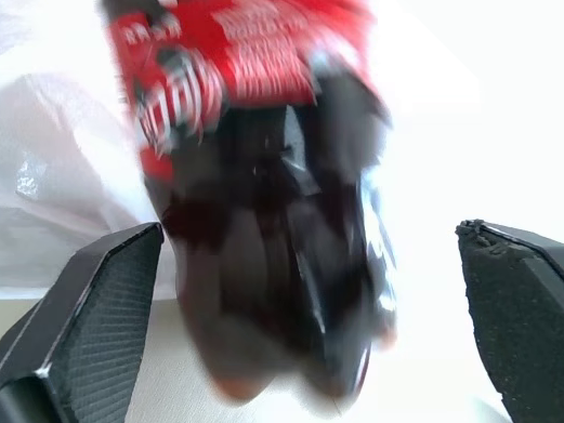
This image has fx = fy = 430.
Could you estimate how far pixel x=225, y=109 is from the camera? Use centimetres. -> 8.1 cm.
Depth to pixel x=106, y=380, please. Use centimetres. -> 7.0 cm.
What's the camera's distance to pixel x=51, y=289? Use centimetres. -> 6.8 cm.
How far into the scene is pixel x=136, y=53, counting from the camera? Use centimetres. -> 8.1 cm.
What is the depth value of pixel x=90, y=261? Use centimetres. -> 7.4 cm.
